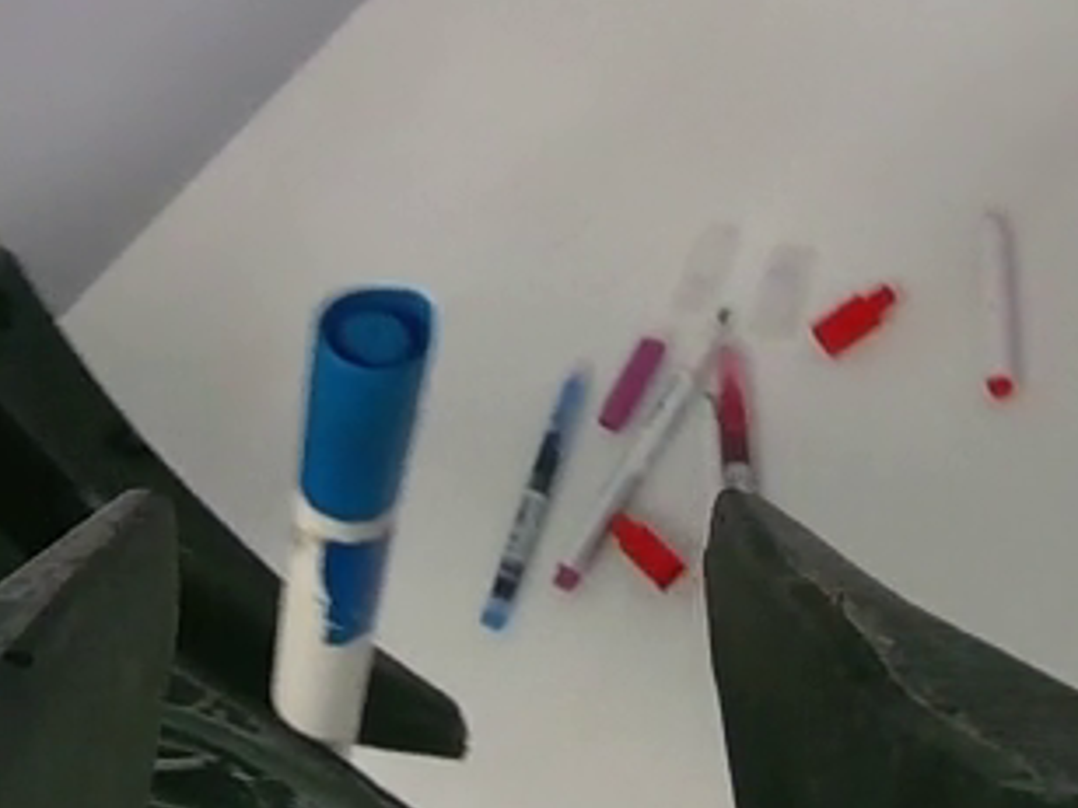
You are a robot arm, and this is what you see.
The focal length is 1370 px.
Query: For my lab report, what is the width of the blue pen cap at (369, 337)? (Unit: m) Number only.
Result: 0.013
Query: Distance of the blue pen cap at (369, 337) relative to the small red cap at (649, 554)? (Unit: m) Number only.
Result: 0.365
